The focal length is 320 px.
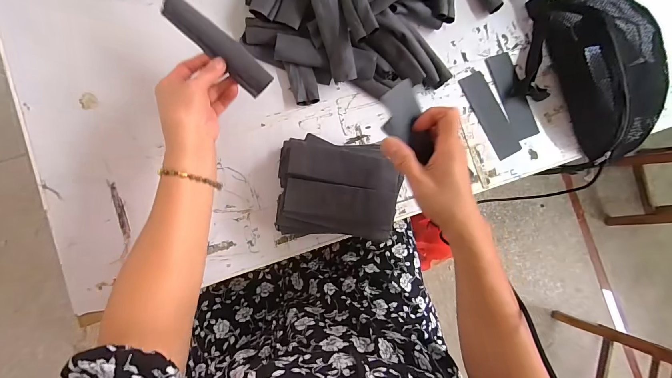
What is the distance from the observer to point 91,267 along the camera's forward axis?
0.442 meters

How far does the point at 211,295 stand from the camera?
0.559m

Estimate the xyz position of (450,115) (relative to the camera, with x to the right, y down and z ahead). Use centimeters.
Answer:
(11.4, -7.4, 32.2)

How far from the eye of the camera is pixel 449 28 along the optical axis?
21.09 inches

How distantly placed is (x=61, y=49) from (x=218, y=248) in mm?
361

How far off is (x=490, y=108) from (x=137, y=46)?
559mm

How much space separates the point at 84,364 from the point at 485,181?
54.0 cm

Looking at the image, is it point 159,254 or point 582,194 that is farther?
point 582,194

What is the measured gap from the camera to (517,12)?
22.09 inches

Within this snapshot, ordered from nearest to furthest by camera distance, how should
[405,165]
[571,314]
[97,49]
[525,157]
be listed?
[405,165] → [97,49] → [525,157] → [571,314]

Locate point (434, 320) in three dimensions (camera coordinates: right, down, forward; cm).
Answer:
(18.2, 24.4, 59.4)

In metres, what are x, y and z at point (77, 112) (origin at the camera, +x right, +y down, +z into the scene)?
(-0.366, -0.108, 0.456)

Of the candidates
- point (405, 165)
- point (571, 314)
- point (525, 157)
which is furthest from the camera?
point (571, 314)

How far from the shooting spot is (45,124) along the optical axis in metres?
0.447

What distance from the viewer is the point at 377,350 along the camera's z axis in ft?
1.242

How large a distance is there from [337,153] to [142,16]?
14.12 inches

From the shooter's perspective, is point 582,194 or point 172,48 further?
point 582,194

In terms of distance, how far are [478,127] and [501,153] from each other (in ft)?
0.193

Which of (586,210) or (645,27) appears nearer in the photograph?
(645,27)

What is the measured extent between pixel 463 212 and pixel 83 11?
0.590 m

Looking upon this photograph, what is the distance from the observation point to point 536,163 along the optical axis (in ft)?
1.766

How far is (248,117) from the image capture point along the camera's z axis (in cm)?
48.4

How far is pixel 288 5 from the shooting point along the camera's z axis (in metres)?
0.468
